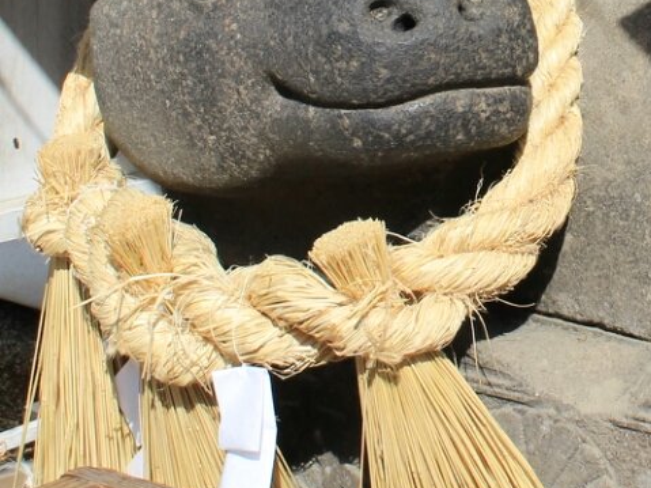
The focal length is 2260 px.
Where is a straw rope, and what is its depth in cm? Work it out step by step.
Location: (284, 290)
Opposite edges: (110, 350), (572, 2)
Apparent size = √((572 - 110)² + (350 - 2)²) = 578 px
True size ≈ 55.0 cm
Distance = focal length · true size / apparent size = 2260 · 55.0 / 578 = 215.1 cm
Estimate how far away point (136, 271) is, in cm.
217.0
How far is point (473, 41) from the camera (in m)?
2.02
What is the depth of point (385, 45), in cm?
198.6
